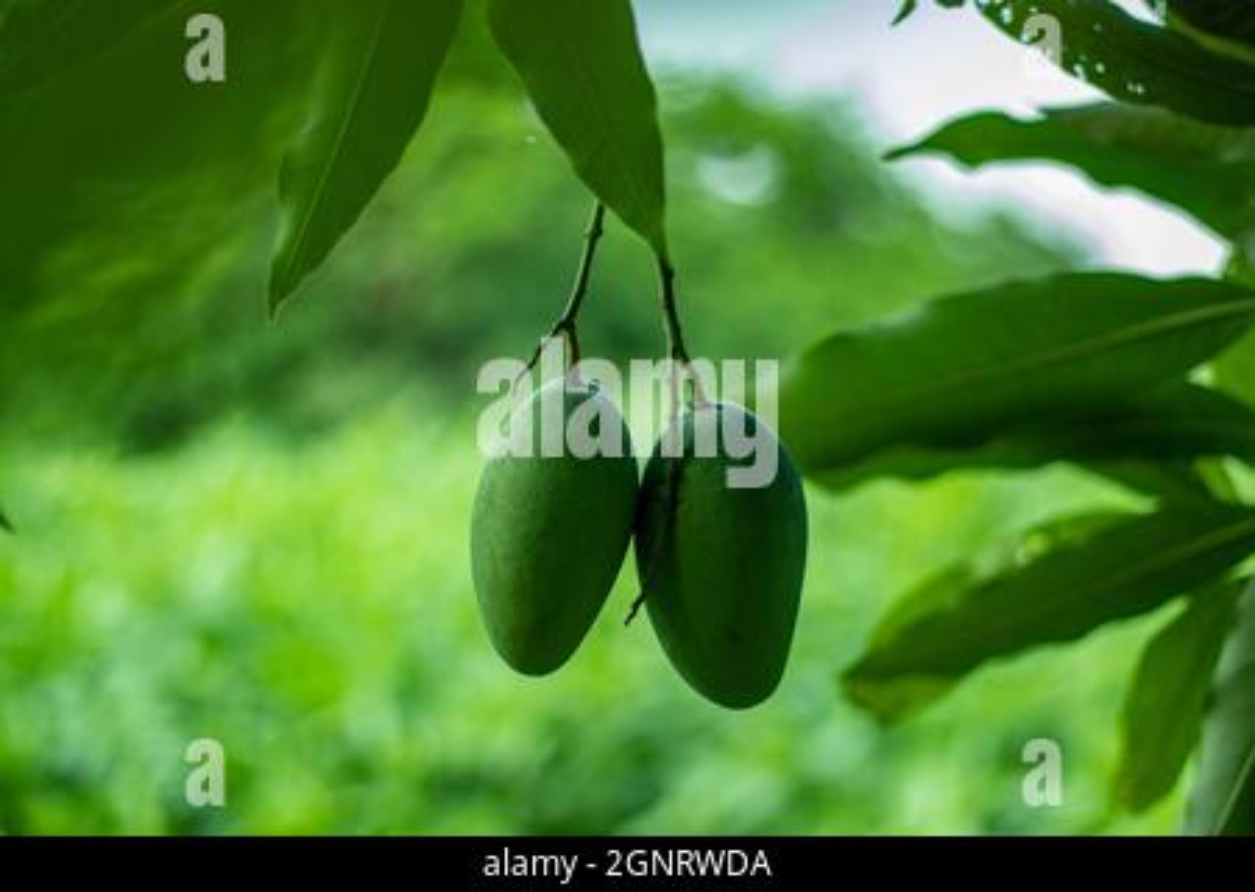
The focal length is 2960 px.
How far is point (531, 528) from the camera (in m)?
0.92
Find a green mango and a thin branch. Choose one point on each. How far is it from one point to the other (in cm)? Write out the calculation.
Green mango: at (723, 556), depth ≈ 91.9 cm
Thin branch: at (575, 296), depth ≈ 96.0 cm
Offset in the image plane ≈ 9.5 cm
Depth offset = 96.0 − 91.9 = 4.1 cm
Total distance = √(offset in the image plane² + depth offset²) = √(9.5² + 4.1²) = 10.3 cm
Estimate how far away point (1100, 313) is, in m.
1.16
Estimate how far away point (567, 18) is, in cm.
91.4
